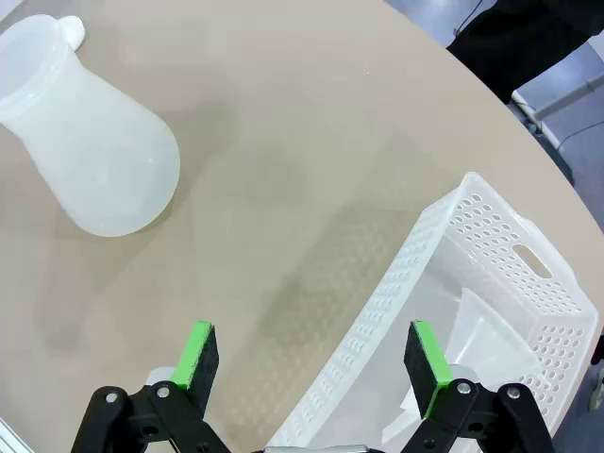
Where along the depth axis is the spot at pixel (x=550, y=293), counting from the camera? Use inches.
10.4
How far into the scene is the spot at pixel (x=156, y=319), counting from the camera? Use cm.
24.2
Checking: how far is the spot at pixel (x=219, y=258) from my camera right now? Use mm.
257
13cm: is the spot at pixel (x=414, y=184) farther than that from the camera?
yes
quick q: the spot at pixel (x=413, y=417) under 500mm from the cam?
yes
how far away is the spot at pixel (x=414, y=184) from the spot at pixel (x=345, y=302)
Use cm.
12.2
